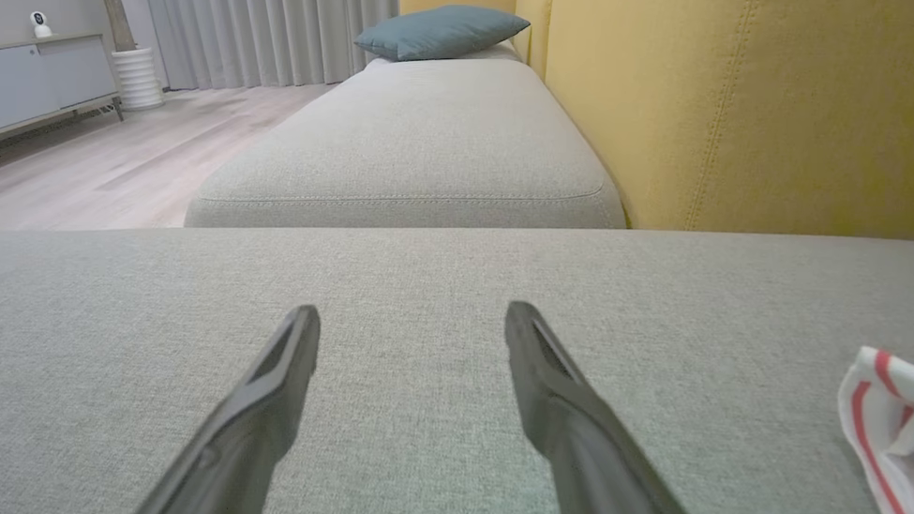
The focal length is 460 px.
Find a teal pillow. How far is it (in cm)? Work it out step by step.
Pixel: (448, 31)
Opposite edges: (366, 50), (518, 17)
Span in the image = sqrt((518 - 366)**2 + (50 - 17)**2) = 156 px
Actual span ~ 53.4 cm
Depth = focal length * actual span / span in the image = 460 * 53.4 / 156 = 157.5 cm
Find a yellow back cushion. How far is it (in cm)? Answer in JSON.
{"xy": [777, 45], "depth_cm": 35.9}
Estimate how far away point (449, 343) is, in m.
0.222
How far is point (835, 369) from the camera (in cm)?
19.5
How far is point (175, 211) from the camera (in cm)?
144.8
